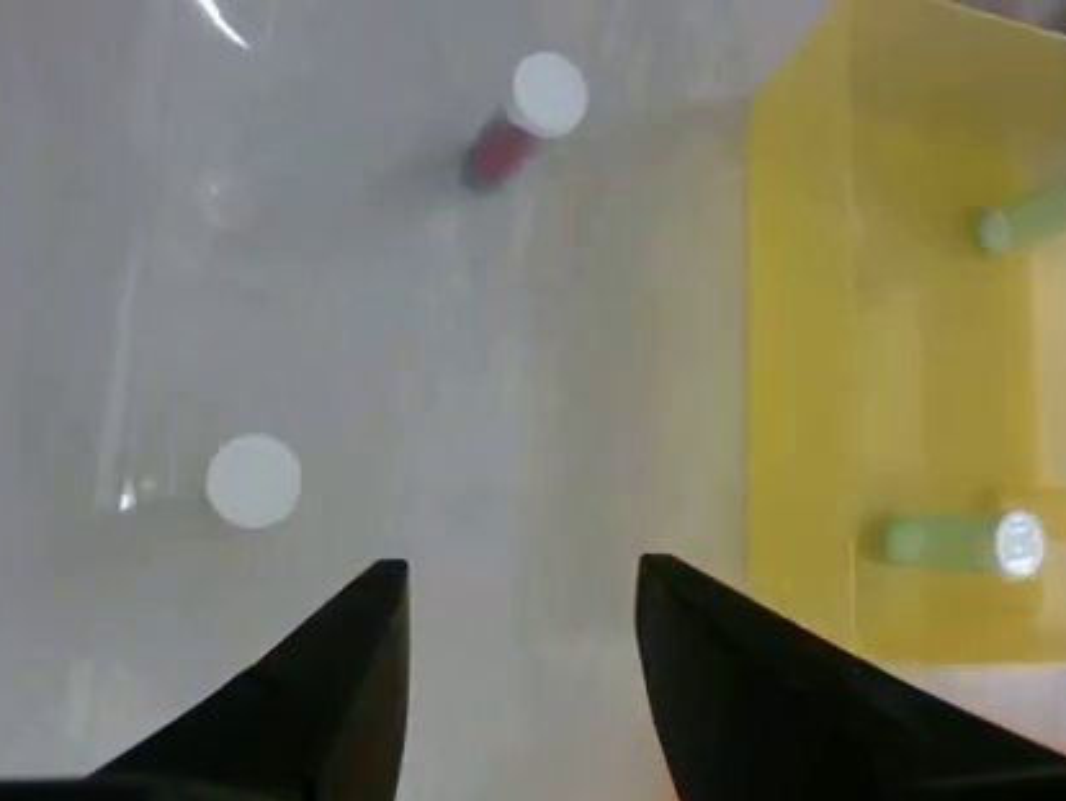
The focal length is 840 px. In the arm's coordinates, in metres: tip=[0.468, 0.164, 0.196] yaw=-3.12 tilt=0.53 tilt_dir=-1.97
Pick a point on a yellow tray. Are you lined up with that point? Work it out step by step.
Yellow tray: at (987, 611)
Spot straight below the gripper: (363, 584)
Offset right in the image ~ 0.282 m
Offset up in the image ~ -0.012 m
Image right, in the arm's axes = (cos(yaw), sin(yaw)) = (cos(-3.12), sin(-3.12)) = (-1.000, -0.022)
Image up, in the arm's axes = (-sin(yaw), cos(yaw)) = (0.022, -1.000)
Move = offset right * image right + offset up * image up = 0.282 * (-1.000, -0.022) + (-0.012) * (0.022, -1.000) = (-0.282, 0.006) m
New position = tip + move = (0.468, 0.164) + (-0.282, 0.006) = (0.186, 0.170) m
Length of the move = sqrt((-0.282)**2 + 0.006**2) = 0.282 m
Lined up (within 0.02 m)? 0.282 >= 0.02, so no
